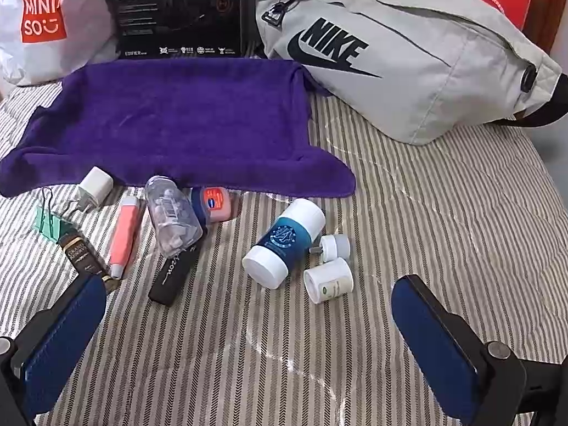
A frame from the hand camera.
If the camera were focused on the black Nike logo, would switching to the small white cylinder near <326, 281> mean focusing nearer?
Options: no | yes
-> yes
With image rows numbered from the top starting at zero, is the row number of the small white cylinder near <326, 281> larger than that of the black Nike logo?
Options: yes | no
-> yes
